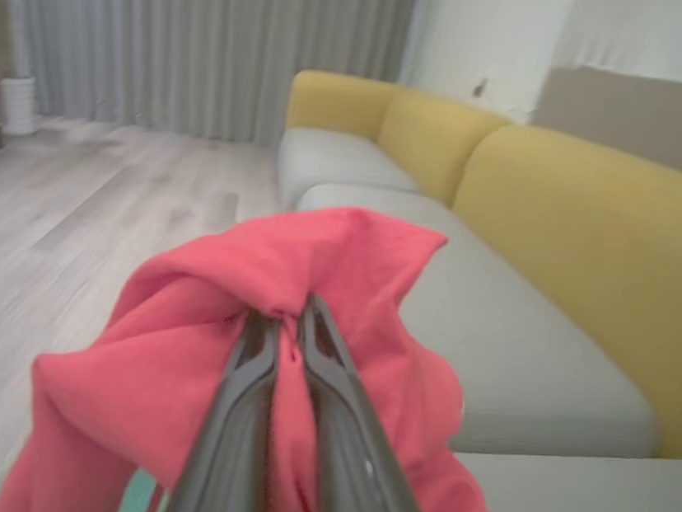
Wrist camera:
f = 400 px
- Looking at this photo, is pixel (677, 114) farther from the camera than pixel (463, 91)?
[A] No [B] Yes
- [A] No
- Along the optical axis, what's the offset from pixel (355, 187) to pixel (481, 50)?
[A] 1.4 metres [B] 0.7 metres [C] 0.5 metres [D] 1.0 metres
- [B] 0.7 metres
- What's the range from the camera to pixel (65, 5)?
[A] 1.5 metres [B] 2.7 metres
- [B] 2.7 metres
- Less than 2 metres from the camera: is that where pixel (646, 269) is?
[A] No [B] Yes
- [B] Yes
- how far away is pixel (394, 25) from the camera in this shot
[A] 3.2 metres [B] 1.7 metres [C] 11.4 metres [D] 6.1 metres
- [A] 3.2 metres
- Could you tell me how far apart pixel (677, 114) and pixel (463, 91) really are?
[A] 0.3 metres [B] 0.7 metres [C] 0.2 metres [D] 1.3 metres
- [D] 1.3 metres
